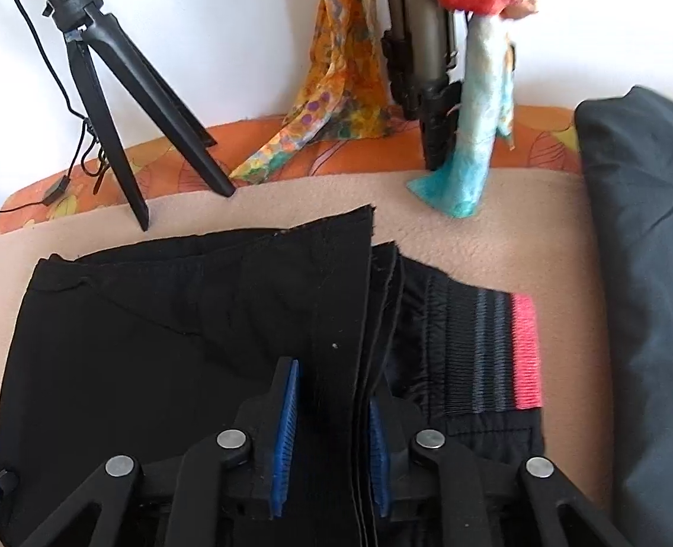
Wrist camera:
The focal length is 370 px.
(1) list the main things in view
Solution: black folded fabric, tripod legs, cable, patterned cloth, teal-and-white object, dark grey fabric, gripper fingers
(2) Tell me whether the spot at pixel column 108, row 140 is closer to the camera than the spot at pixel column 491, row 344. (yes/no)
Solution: no
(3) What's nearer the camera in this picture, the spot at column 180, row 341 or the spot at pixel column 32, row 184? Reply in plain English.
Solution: In this photo, of the spot at column 180, row 341 and the spot at pixel column 32, row 184, the one closer to the camera is the spot at column 180, row 341.
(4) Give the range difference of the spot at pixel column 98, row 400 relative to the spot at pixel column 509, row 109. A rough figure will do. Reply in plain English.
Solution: The distance from the camera to the spot at pixel column 98, row 400 exceeds that to the spot at pixel column 509, row 109 by 0.03 metres.
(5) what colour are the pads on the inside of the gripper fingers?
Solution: blue
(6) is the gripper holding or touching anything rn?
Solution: Its fingers are on either side of the edge of some folded black fabric.
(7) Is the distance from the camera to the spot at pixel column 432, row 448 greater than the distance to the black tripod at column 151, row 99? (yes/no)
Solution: no
